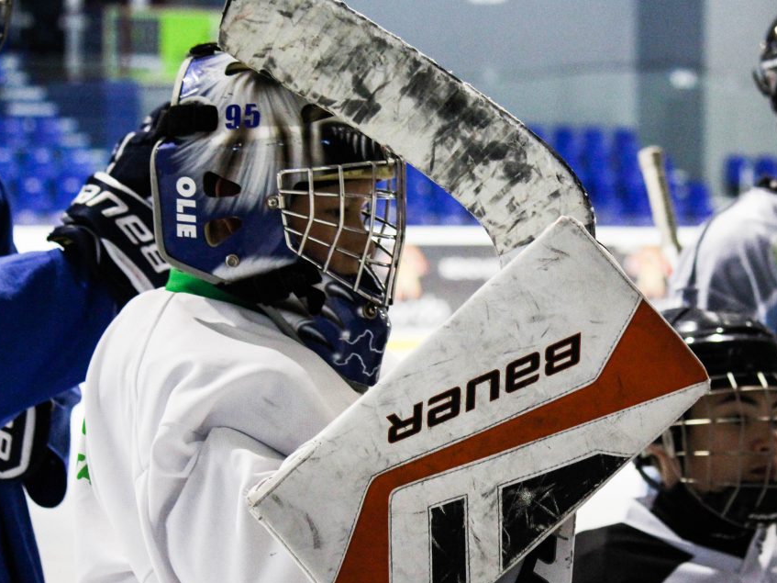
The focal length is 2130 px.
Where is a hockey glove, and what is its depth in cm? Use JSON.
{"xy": [118, 219], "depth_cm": 223.3}
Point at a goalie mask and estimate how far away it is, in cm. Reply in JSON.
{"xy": [272, 188], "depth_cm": 187.3}
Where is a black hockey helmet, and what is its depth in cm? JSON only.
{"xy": [739, 420], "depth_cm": 239.9}
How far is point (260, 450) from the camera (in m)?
1.761
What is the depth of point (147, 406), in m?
1.764
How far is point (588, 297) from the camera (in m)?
1.616
